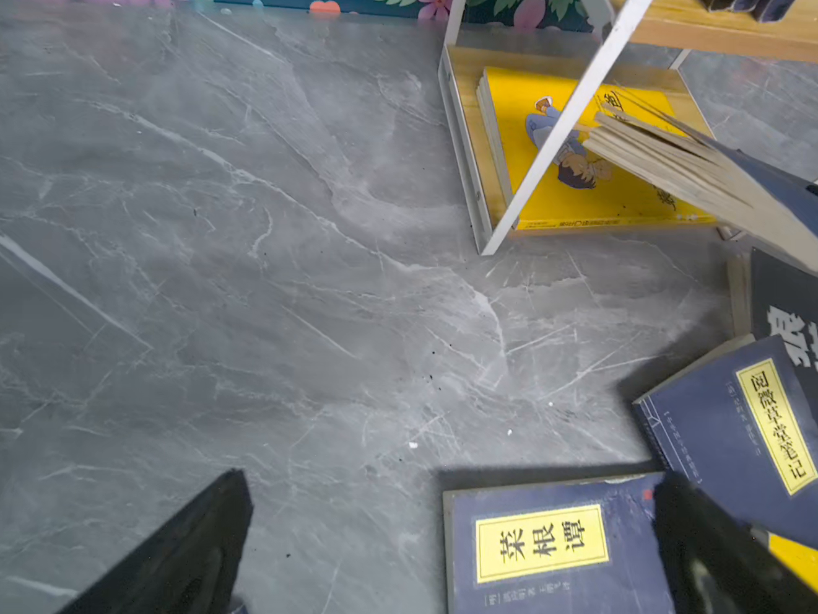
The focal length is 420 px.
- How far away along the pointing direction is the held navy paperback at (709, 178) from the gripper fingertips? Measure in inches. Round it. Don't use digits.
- five inches
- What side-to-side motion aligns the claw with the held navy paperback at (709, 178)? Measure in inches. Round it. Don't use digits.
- five inches to the right
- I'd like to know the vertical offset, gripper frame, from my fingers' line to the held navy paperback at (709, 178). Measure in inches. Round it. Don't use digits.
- one inch up
